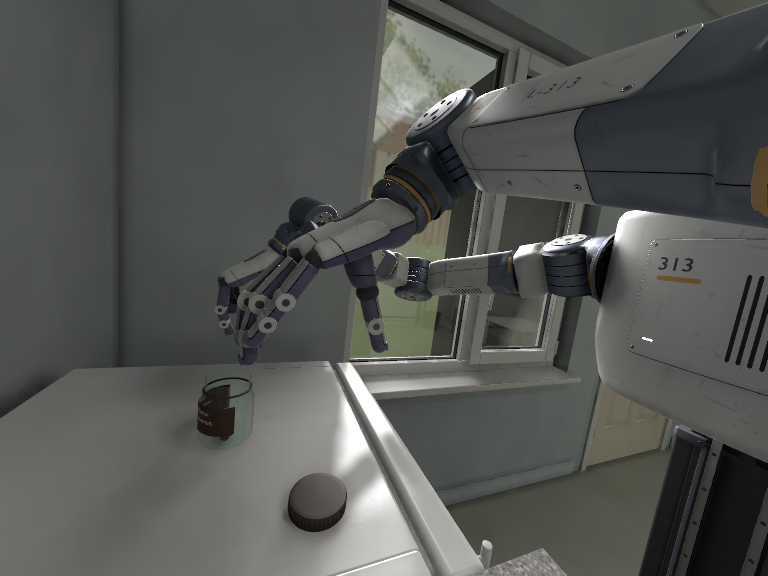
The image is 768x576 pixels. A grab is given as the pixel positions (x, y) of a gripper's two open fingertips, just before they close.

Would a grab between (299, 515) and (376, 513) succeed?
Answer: No

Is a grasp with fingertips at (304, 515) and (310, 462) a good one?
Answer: No

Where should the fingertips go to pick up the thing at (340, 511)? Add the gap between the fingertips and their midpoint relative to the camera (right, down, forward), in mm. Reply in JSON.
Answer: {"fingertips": [[279, 503], [354, 502]], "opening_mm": 87, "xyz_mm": [-78, 253, 340]}

